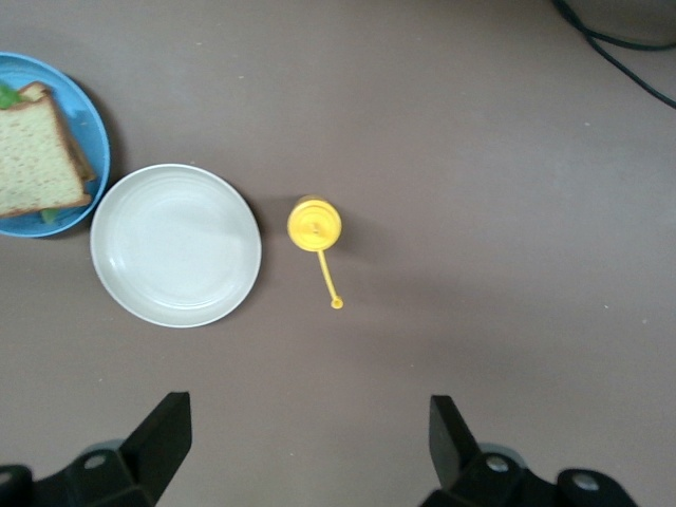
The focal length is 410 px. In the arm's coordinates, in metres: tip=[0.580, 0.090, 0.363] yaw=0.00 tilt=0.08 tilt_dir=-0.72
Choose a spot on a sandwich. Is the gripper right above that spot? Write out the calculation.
Sandwich: pixel (41, 156)
Going straight down, the gripper lands at: (311, 254)
Offset right in the image ≈ -0.286 m
Offset up in the image ≈ 0.123 m
Image right, in the arm's axes = (cos(yaw), sin(yaw)) = (cos(0.00), sin(0.00)) = (1.000, 0.000)
Image up, in the arm's axes = (-sin(yaw), cos(yaw)) = (0.000, 1.000)
Move = offset right × image right + offset up × image up = -0.286 × (1.000, 0.000) + 0.123 × (0.000, 1.000) = (-0.286, 0.123) m
Goal = tip + move = (0.580, 0.090) + (-0.286, 0.123) = (0.294, 0.213) m
Length of the move = √((-0.286)² + 0.123²) = 0.311 m
Lined up (within 0.02 m)? 0.311 ≥ 0.02, so no
